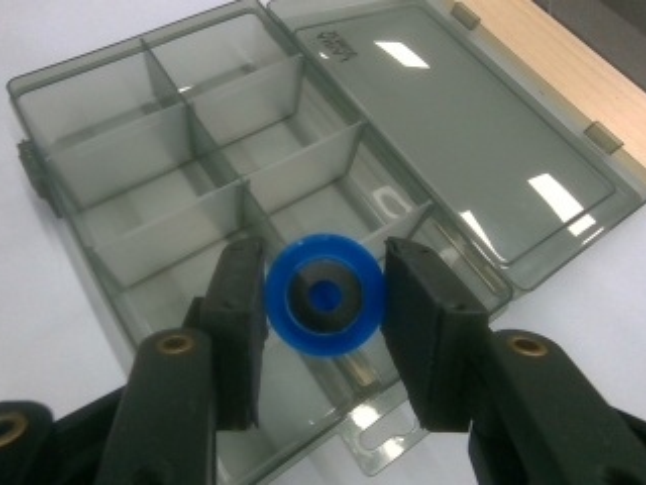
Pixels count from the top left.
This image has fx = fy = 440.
Euclidean the spot at pixel (65, 211)–the smoky grey organizer box at (160, 190) - 5.9 centimeters
distance the spot at pixel (188, 253) to the spot at pixel (7, 360) - 8.6 centimeters
Euclidean the spot at pixel (552, 168)–the spot at pixel (307, 25) - 16.7 centimeters
true distance the spot at pixel (453, 421) to the spot at pixel (7, 372) - 17.8 centimeters
